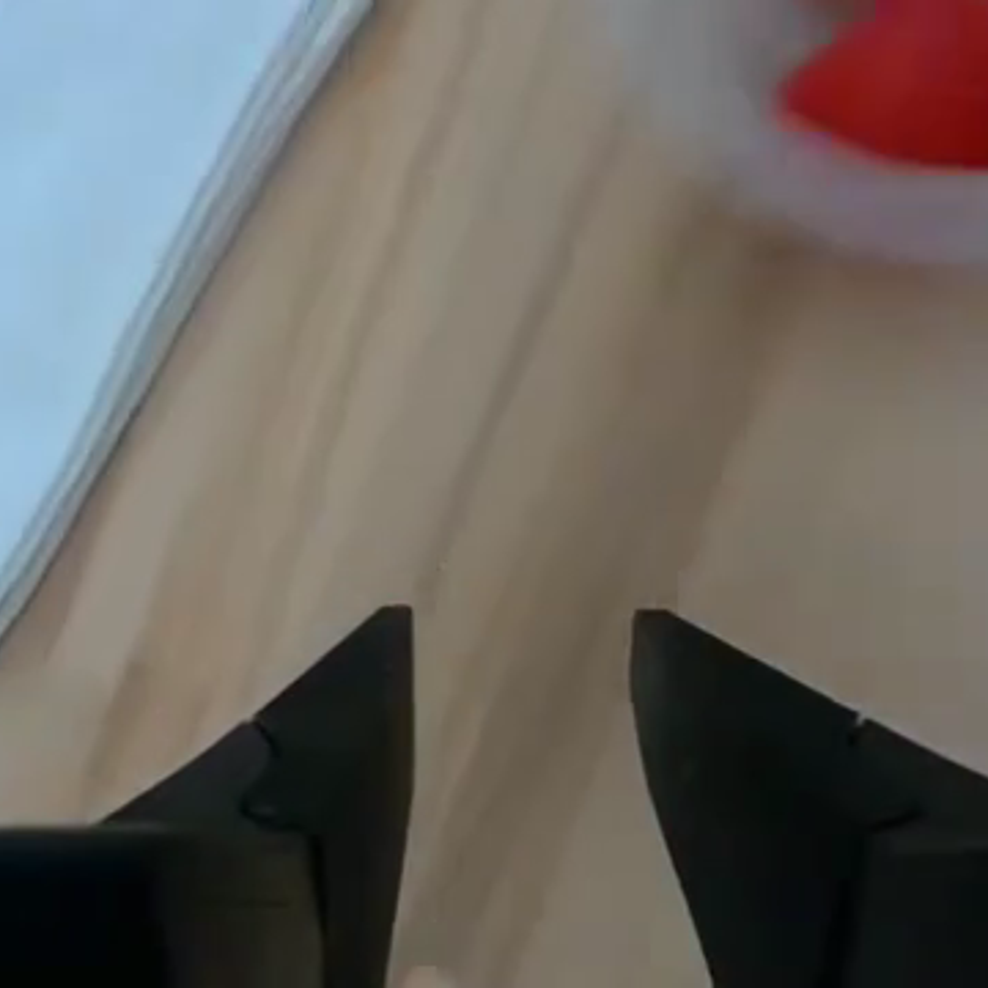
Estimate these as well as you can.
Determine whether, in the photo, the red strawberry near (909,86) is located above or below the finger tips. In the photo, the red strawberry near (909,86) is above the finger tips.
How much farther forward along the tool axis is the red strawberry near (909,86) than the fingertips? The red strawberry near (909,86): 69 mm.
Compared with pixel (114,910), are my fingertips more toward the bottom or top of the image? The fingertips are nearer the top of the image than pixel (114,910).
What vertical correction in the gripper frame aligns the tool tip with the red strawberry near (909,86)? The gripper should go 71 mm up.
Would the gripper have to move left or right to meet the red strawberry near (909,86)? Right.
